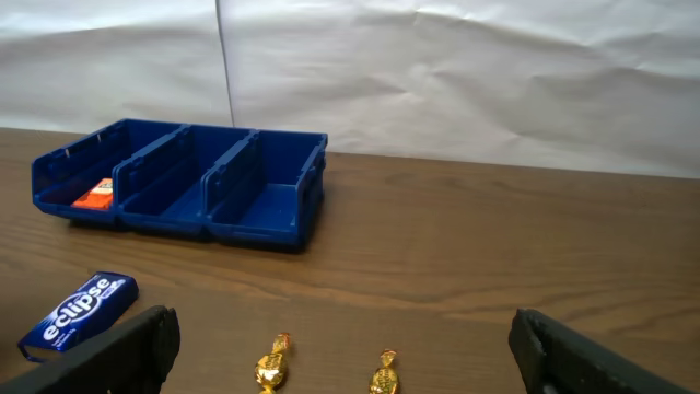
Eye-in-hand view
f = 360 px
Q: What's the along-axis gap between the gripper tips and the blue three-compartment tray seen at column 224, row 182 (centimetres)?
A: 27.7
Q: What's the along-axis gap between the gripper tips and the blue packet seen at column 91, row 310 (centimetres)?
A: 12.8
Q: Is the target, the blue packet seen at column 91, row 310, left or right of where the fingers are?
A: left
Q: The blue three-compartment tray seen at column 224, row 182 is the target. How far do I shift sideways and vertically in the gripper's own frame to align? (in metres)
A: 0.140 left / 0.093 down
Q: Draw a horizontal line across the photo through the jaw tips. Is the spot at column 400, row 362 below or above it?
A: below
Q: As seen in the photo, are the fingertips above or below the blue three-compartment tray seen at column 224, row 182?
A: below
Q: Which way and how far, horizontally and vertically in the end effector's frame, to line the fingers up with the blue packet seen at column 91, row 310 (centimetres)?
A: 20.5 left / 13.5 down
